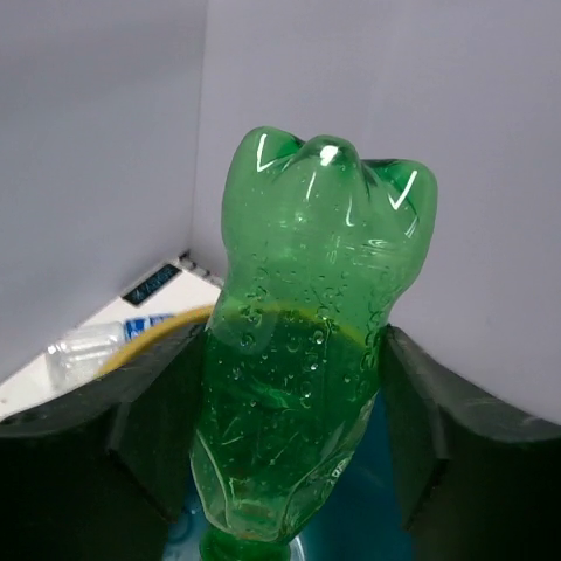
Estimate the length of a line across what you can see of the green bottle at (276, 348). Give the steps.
Physical size ≈ 5.2 cm
Endpoints: (206, 338), (379, 365)
Apparent size = √((379 - 206)² + (365 - 338)²) = 175 px
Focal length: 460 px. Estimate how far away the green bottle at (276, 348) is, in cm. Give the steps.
Distance from the camera = focal length · physical size / apparent size = 460 · 5.2 / 175 = 13.7 cm
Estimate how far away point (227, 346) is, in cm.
13.4
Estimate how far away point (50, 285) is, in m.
0.559
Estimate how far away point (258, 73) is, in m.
0.588
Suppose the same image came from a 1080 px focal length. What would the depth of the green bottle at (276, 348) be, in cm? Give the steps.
Distance from the camera = focal length · physical size / apparent size = 1080 · 5.2 / 175 = 32.1 cm
